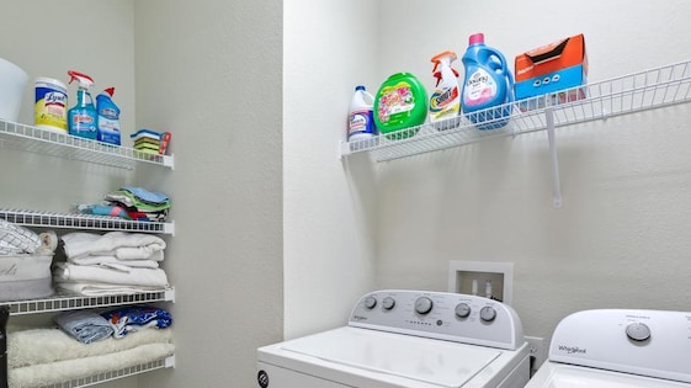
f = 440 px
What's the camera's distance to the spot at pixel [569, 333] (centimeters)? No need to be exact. 125 cm
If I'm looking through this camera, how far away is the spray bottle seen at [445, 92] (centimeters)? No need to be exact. 148 cm
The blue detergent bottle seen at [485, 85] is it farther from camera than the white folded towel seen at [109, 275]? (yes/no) no
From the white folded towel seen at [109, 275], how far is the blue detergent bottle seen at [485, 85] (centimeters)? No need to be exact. 155 cm
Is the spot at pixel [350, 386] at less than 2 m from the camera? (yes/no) yes
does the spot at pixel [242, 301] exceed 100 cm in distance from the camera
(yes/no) yes
